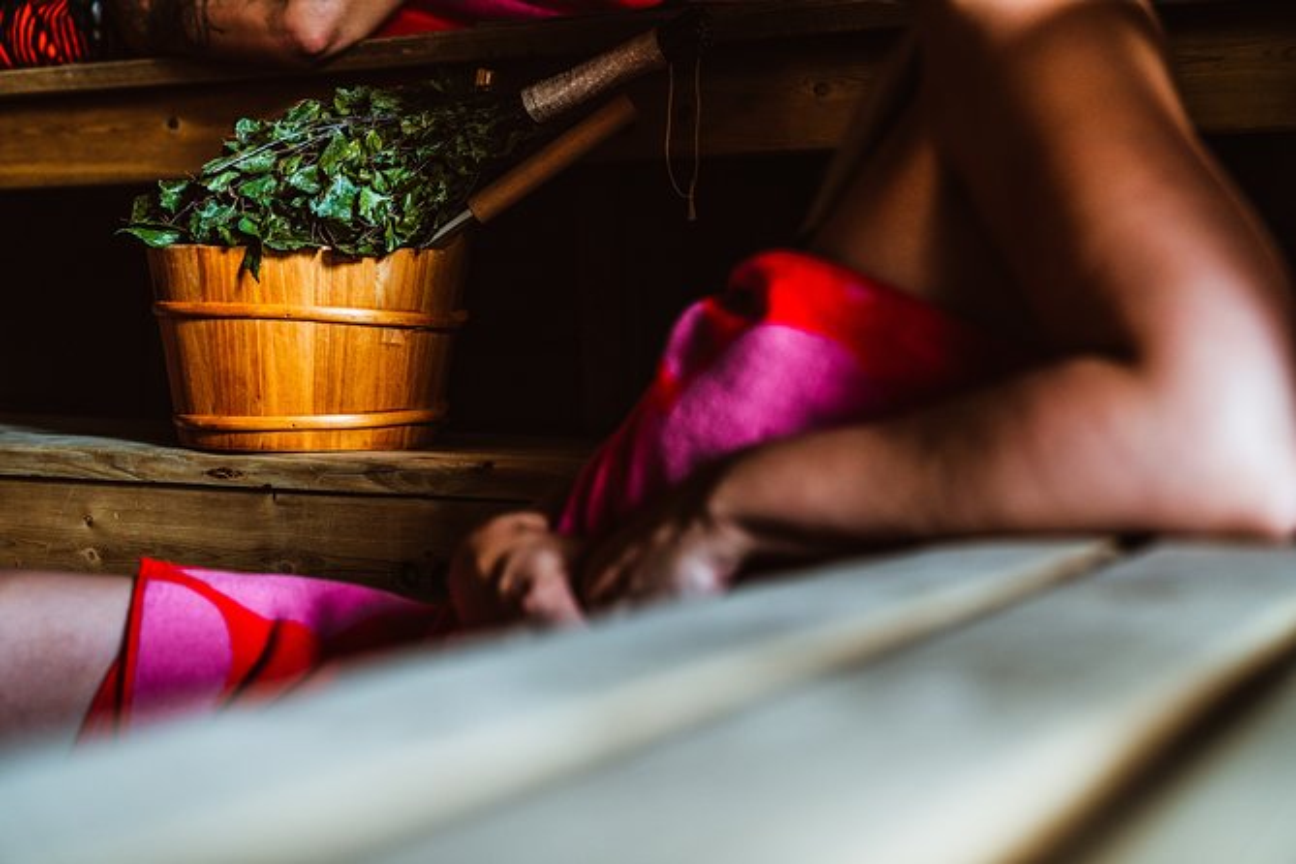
Input: quick q: the green birch leaves under 3.3m from the cam? Answer yes or no.
Output: Yes
Input: Which of the spot at pixel (508, 270) and the wooden handle at pixel (553, 159) is at the front, depth-wise? Use a full sentence.
Output: Between the spot at pixel (508, 270) and the wooden handle at pixel (553, 159), the one more in the foreground is the wooden handle at pixel (553, 159).
Input: i need the depth for the wooden bucket
Give it in m. Roughly is fine. Use a full sentence.
Output: The scene depth at the wooden bucket is 2.1m.
Input: What's the camera's distance to the spot at pixel (568, 37)? Give it in m. Roughly is fine. Use a full sentence.
Output: The camera sees the spot at pixel (568, 37) at a depth of 2.1m.
